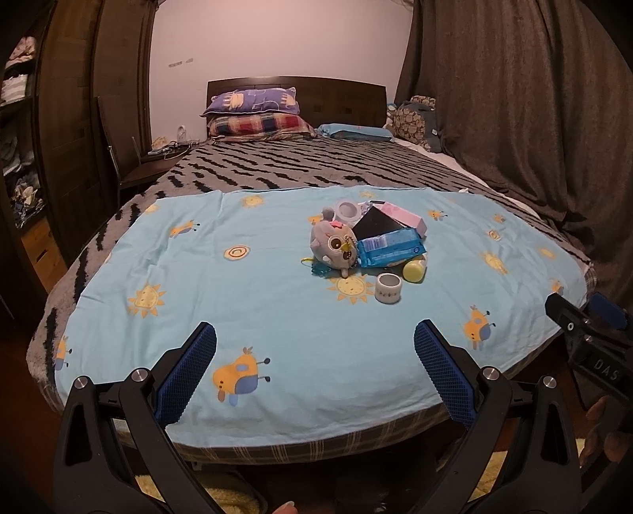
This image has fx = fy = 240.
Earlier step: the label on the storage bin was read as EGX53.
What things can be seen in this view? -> There is a bed with pillows, a blue patterned sheet, a plush toy, a blue packet, white rolls, a pink box, a chair, a curtain and a gripper.
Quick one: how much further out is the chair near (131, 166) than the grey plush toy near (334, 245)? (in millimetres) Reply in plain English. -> Estimated 838 mm.
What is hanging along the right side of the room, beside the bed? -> It is a long dark curtain.
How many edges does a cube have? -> Twelve edges
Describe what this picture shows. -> A two-jawed gripper is held in front of a bed covered with a light blue patterned sheet, with a small pile of objects in the middle.
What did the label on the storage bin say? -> The label on the storage bin said EGX53.
